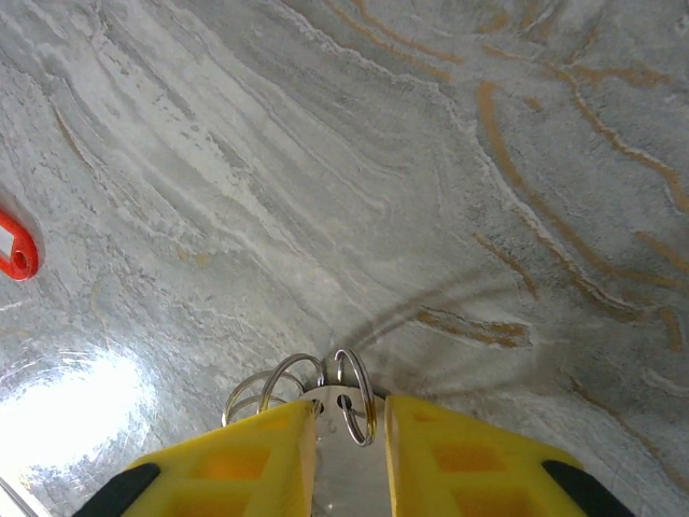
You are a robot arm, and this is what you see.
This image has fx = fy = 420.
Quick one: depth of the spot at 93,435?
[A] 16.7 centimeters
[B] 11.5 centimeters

[A] 16.7 centimeters

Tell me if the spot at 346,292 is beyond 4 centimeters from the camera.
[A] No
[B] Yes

[B] Yes

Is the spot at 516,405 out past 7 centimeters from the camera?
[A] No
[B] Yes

[B] Yes

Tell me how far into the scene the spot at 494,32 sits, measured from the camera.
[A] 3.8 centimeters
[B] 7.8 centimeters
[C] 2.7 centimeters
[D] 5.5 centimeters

[B] 7.8 centimeters

